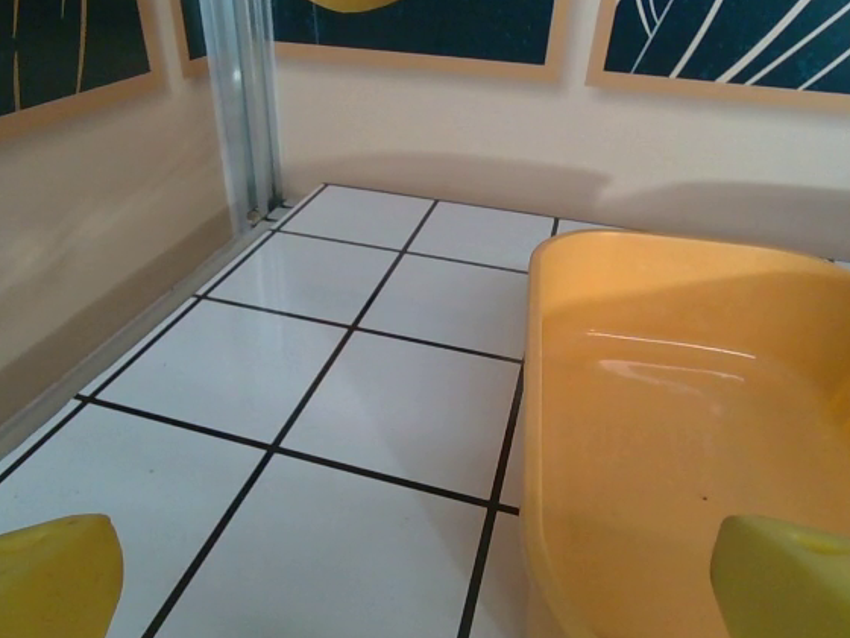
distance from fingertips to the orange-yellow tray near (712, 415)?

24.4cm.

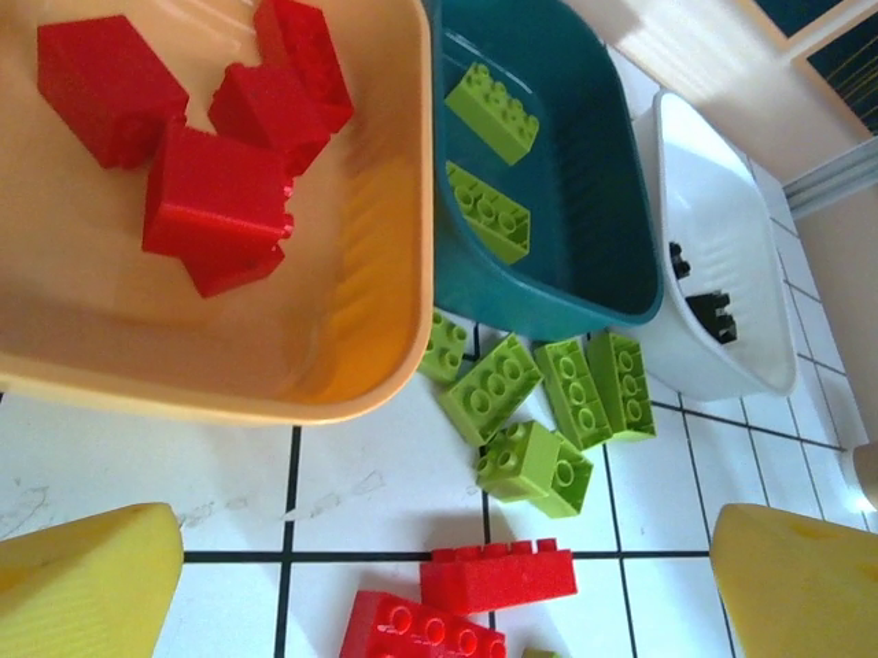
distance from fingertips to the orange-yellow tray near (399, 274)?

13.4cm.

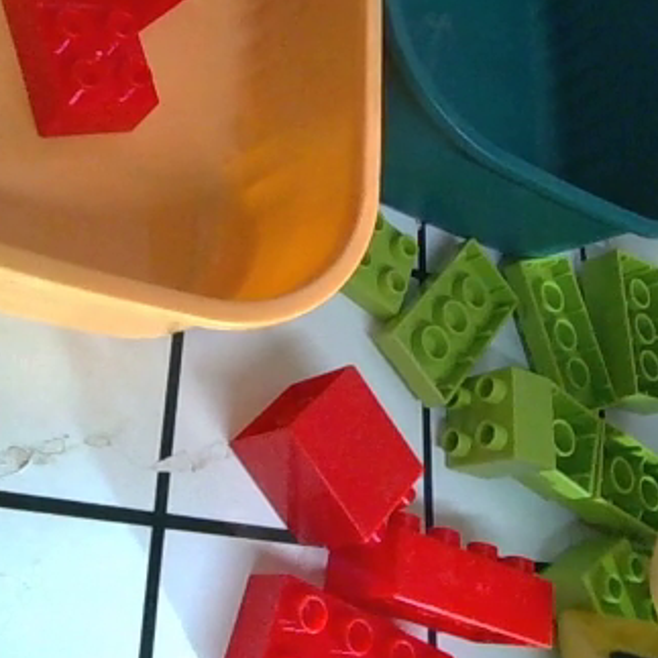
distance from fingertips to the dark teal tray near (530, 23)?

36.9cm.

